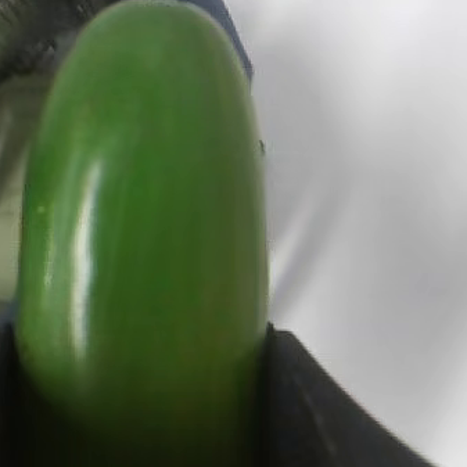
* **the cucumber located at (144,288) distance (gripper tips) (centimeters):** 2.9
